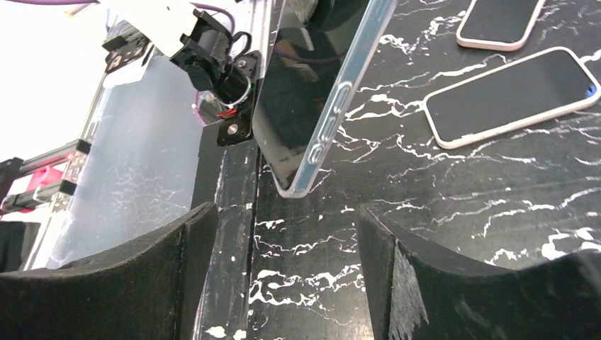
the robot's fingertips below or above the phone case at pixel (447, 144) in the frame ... below
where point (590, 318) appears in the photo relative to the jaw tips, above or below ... below
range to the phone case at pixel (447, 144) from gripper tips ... 25.4 centimetres
